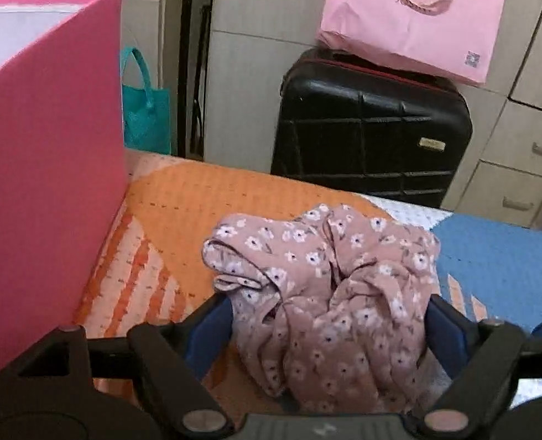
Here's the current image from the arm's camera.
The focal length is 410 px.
Of the bed at x=511, y=251 and the point at x=341, y=388, the one nearer the lens is the point at x=341, y=388.
Between the crumpled floral cloth at x=318, y=296 and the pink box at x=3, y=195, the nearer to the camera turns out to be the pink box.
In camera coordinates, the point at x=484, y=378 has a depth of 0.069 m.
The point at x=232, y=317 is at a depth of 0.134 m.
From the camera's viewpoint, the closer of the point at x=489, y=22 and the point at x=268, y=350 is the point at x=268, y=350.
The point at x=57, y=286 lies at roughly 0.135 m from the camera.
The depth at the point at x=474, y=8 is 0.593 m.
